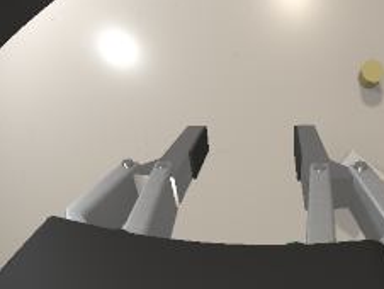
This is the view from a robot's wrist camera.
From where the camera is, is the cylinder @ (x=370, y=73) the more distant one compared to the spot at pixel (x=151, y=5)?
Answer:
nope
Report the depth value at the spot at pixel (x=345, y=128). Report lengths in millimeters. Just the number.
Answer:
256
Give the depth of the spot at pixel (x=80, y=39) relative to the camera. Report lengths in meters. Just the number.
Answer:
0.395
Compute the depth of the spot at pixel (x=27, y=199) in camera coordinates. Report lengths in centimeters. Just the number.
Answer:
41.0
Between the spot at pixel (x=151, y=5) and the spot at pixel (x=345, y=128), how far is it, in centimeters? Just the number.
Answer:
28.1
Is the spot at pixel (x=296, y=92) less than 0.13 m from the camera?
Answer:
nope
